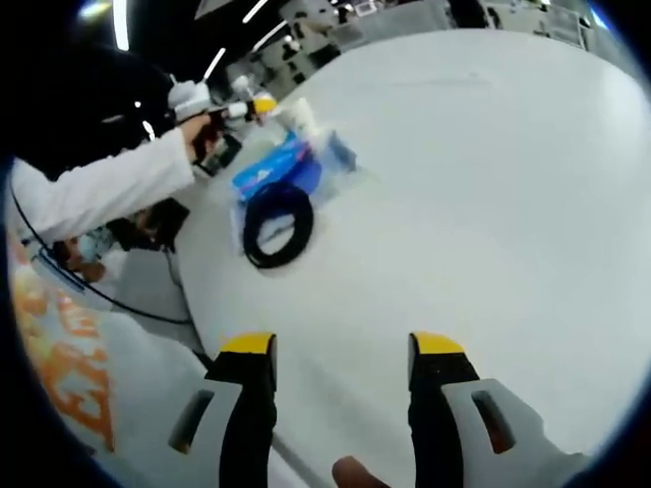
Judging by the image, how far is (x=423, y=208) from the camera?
0.183 metres

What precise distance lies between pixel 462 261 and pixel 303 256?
0.156 metres

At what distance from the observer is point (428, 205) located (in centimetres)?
18.2

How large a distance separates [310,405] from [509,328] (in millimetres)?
165

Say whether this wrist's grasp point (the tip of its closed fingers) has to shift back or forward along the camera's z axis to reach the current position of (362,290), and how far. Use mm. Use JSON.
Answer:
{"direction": "forward", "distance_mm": 49}

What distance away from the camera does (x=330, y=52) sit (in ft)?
7.907

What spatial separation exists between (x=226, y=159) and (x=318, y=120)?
1.241 feet

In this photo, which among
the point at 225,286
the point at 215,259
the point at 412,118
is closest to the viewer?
the point at 412,118

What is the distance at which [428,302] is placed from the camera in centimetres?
14.3

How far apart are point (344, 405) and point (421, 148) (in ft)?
0.865

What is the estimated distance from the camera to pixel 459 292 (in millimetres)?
134

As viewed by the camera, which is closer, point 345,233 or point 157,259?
point 345,233

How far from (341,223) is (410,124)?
6.64 inches

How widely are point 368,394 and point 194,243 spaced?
493 millimetres

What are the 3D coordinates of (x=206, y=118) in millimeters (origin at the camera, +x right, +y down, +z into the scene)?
(-210, -196, 267)

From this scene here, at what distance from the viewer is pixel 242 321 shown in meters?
0.231

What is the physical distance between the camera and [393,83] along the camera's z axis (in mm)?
342

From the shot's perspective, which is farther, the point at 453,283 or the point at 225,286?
the point at 225,286

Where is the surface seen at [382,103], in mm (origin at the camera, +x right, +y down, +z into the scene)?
(81, -234, 315)

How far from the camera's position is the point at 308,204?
0.795 feet

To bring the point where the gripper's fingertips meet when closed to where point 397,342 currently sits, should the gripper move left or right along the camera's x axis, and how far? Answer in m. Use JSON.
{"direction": "right", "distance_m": 0.033}

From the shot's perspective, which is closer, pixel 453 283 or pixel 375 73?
pixel 453 283

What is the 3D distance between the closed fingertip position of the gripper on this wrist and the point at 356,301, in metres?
0.046

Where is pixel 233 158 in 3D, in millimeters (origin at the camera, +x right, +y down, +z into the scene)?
(-328, -257, 603)

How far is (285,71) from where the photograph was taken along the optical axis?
3253 mm

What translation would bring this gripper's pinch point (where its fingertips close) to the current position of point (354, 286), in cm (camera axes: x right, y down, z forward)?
(0.5, -1.4, 5.4)

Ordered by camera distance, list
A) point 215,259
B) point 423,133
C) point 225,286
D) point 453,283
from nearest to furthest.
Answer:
point 453,283, point 423,133, point 225,286, point 215,259
